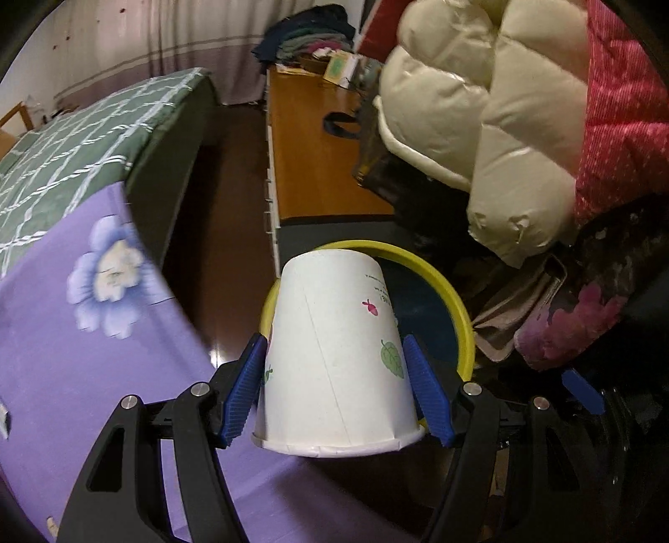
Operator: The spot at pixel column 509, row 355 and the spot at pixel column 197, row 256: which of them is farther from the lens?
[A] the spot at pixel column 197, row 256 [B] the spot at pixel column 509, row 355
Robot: A
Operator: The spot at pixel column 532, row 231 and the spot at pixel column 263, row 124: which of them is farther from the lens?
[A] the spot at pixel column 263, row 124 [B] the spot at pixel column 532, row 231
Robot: A
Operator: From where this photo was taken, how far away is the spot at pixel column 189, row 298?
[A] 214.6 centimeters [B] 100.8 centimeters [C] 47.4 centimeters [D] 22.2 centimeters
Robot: B
